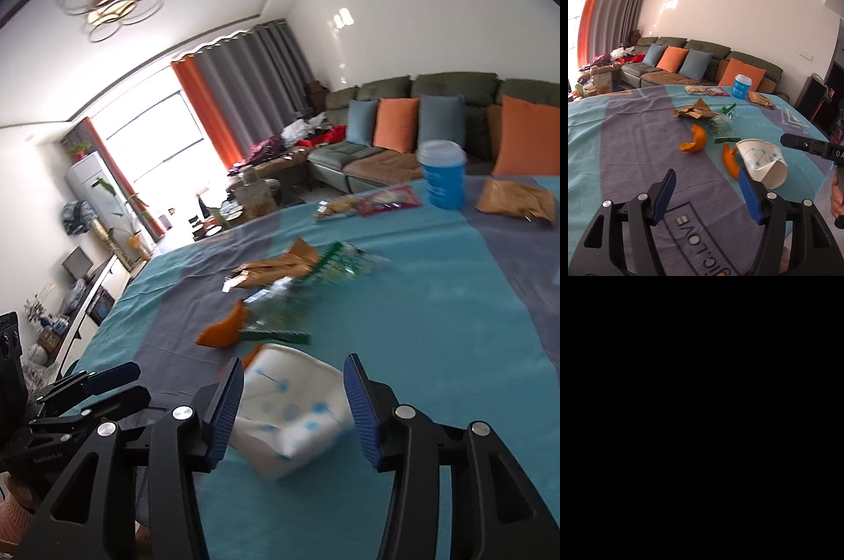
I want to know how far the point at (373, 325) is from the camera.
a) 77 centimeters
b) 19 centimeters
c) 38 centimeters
b)
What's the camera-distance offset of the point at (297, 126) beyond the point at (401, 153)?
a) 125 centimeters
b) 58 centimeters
a)
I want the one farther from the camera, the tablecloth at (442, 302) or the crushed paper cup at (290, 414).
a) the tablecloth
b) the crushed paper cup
a)
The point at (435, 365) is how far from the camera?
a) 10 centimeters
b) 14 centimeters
b)
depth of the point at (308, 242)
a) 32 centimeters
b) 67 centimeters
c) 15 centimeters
a)
